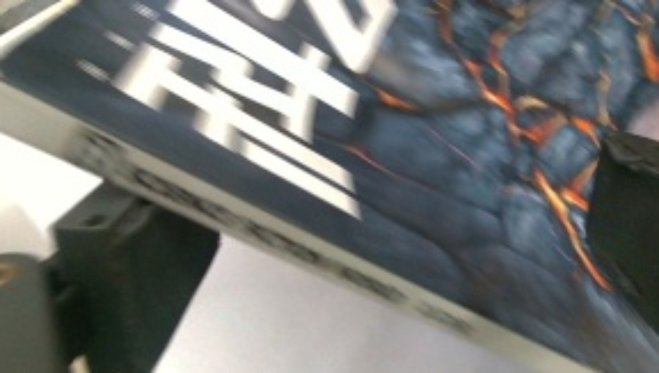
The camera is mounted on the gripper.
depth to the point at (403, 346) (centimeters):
21.1
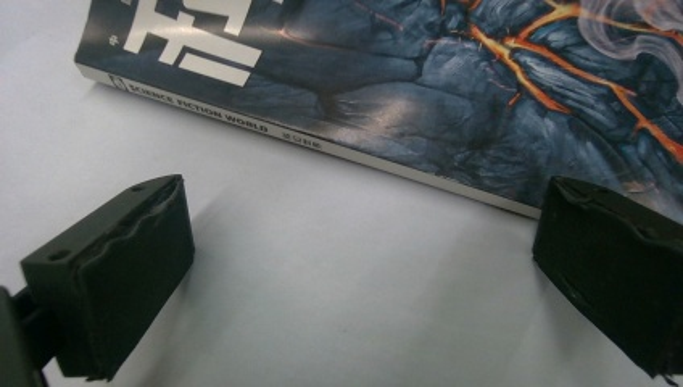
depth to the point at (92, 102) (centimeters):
11.4
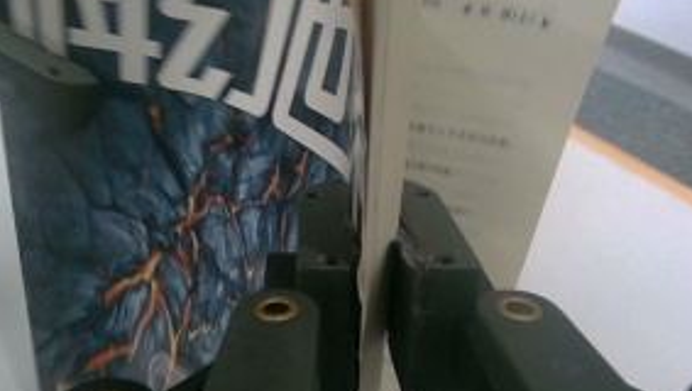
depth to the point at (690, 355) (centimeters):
31.6
